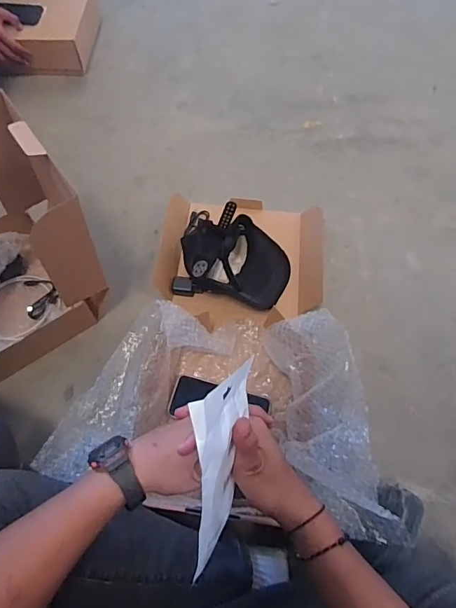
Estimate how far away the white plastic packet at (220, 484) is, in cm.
42.9
